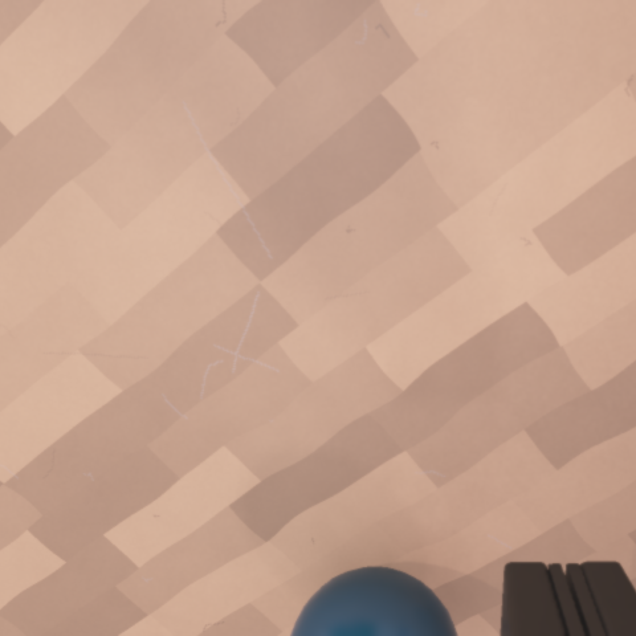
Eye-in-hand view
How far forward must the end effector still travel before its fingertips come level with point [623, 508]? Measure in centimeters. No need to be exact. 4 centimetres
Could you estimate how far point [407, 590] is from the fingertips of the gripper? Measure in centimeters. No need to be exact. 4 centimetres
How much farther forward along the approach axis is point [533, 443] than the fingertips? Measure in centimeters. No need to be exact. 4 centimetres
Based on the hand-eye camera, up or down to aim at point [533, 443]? up
